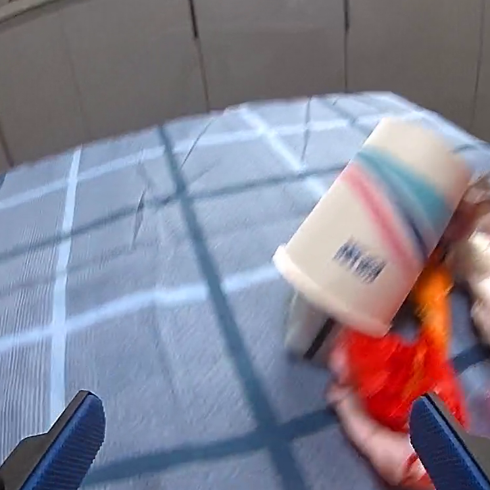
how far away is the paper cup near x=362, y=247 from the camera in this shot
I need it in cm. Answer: The camera is 15.7 cm from the paper cup near x=362, y=247.
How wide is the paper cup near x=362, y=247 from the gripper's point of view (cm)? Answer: Best guess: 5.2 cm.
